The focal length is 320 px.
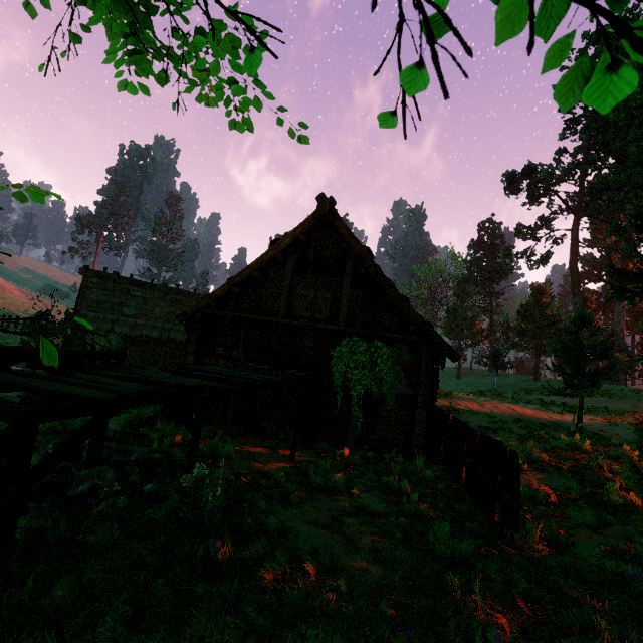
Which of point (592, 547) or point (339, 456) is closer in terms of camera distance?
point (592, 547)

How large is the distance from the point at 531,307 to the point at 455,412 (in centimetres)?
2653

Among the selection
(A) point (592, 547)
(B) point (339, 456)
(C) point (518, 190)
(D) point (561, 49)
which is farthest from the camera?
(C) point (518, 190)

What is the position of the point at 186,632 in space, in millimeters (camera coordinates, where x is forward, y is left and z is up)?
(2346, 986, -2269)

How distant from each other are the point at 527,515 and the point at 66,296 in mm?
93918

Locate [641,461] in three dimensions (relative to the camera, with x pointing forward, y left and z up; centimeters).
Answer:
(945, -941, -412)

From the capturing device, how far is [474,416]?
658 inches

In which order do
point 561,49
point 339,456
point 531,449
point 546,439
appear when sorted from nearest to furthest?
point 561,49
point 339,456
point 531,449
point 546,439

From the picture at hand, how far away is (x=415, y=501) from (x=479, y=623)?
9.26ft

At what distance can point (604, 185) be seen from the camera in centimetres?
2961

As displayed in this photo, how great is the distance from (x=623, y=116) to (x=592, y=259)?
34.2 metres

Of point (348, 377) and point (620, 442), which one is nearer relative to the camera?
point (348, 377)

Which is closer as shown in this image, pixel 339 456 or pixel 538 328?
pixel 339 456

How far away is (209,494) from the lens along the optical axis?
3412mm

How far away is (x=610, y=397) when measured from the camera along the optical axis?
27250 millimetres

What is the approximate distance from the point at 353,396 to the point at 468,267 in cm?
4731

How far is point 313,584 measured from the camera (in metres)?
2.86

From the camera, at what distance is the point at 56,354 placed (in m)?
1.30

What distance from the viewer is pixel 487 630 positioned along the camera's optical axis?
2553 millimetres

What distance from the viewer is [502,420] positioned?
16219mm

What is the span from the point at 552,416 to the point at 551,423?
13.4 ft

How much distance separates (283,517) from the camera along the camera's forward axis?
13.9 ft

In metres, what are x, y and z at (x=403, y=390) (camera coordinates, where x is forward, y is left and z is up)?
(9.92, -2.53, -2.12)
